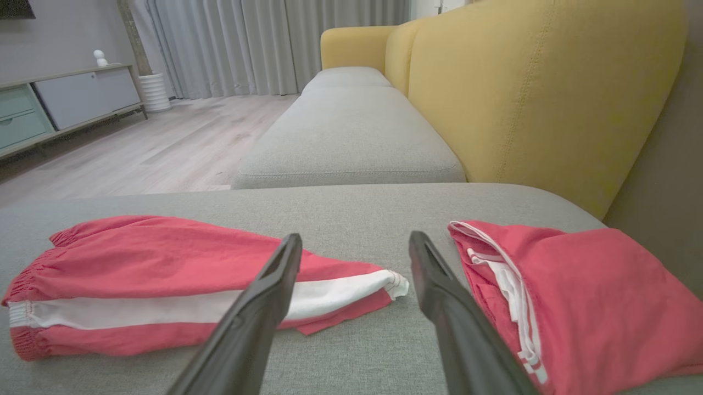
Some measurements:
**Does the camera see the point at column 115, row 381 from a shorter distance than the yellow backrest seen at column 522, row 93? Return a boolean.**
true

**Find the depth of the point at column 160, row 84. Use inches. Leave out the unit.**
109.4

**How far does the camera sit from the point at column 145, row 261 in inches? Leave out the unit.**
8.9

